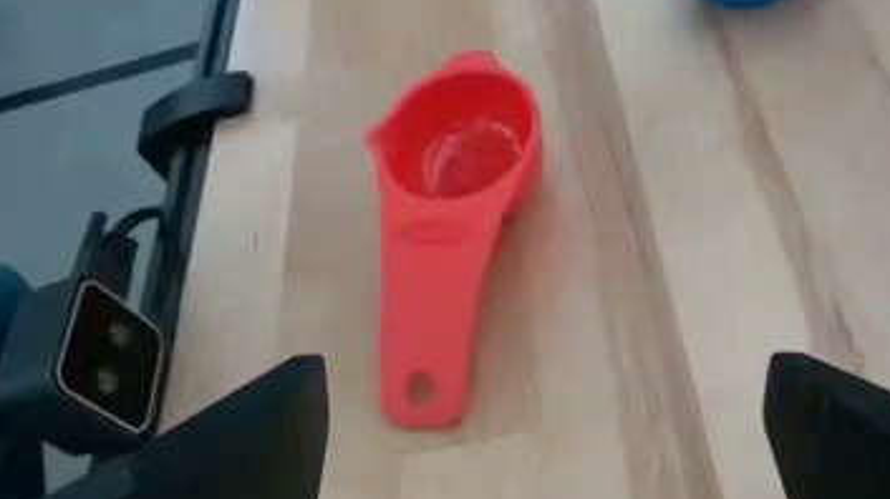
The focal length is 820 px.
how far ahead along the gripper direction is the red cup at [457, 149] 203 millimeters in the pointing direction.
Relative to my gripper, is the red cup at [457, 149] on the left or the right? The answer is left.
